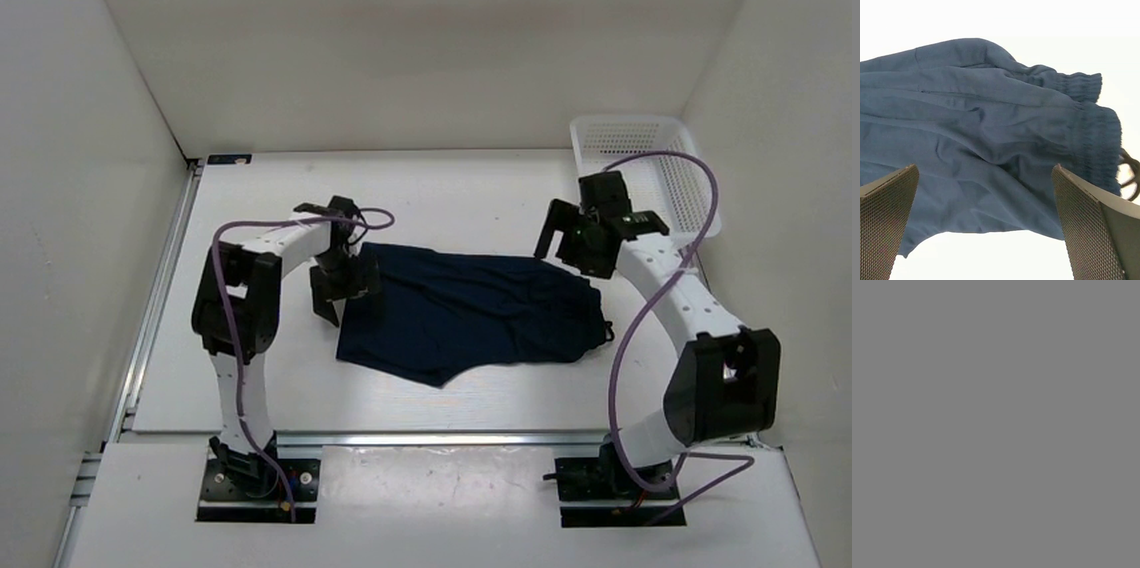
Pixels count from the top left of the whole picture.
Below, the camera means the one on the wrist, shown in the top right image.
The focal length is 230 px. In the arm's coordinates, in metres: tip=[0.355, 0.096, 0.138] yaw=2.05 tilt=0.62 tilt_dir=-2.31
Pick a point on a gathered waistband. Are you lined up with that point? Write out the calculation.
Gathered waistband: pixel (1093, 134)
Going straight down, the gripper lands at: (1010, 131)
Offset right in the image ≈ 0.078 m
Offset up in the image ≈ 0.008 m
Image right, in the arm's axes = (cos(yaw), sin(yaw)) = (cos(2.05), sin(2.05)) = (-0.461, 0.887)
Image up, in the arm's axes = (-sin(yaw), cos(yaw)) = (-0.887, -0.461)
Move = offset right × image right + offset up × image up = 0.078 × (-0.461, 0.887) + 0.008 × (-0.887, -0.461) = (-0.043, 0.065) m
Target = tip + move = (0.355, 0.096) + (-0.043, 0.065) = (0.312, 0.161) m
Length of the move = √((-0.043)² + 0.065²) = 0.078 m
Lined up (within 0.02 m)? 0.078 ≥ 0.02, so no
